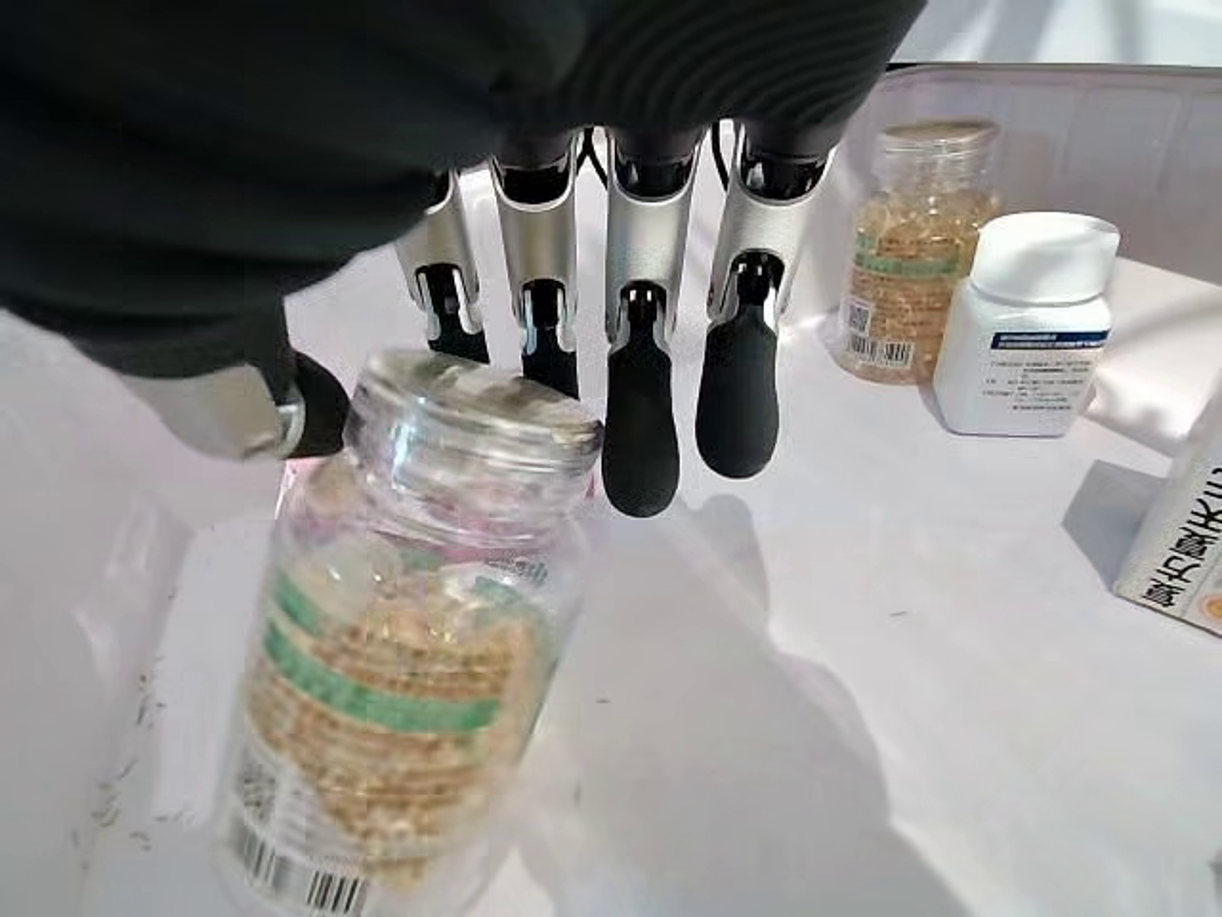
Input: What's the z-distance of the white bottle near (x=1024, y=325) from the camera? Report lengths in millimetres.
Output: 189 mm
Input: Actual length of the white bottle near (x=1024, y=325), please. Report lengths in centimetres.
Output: 7.4 cm
